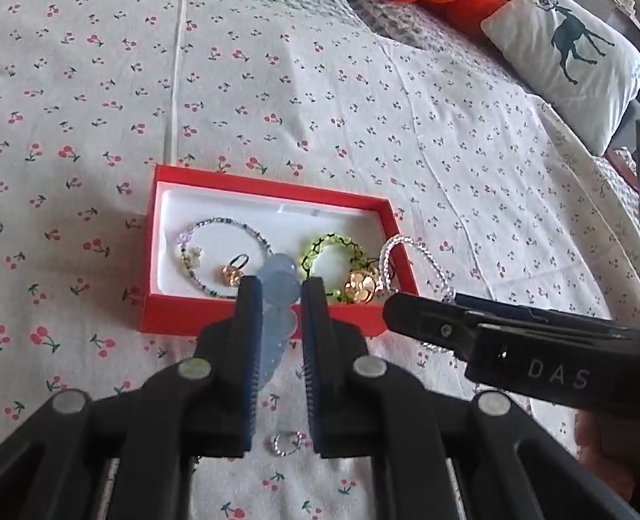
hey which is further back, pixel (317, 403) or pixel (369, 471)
Pixel (369, 471)
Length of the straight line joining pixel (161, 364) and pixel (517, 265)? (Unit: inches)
15.1 inches
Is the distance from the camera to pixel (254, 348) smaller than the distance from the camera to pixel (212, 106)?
Yes
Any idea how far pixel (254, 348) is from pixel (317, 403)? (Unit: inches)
0.8 inches
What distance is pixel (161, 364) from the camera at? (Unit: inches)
9.0 inches
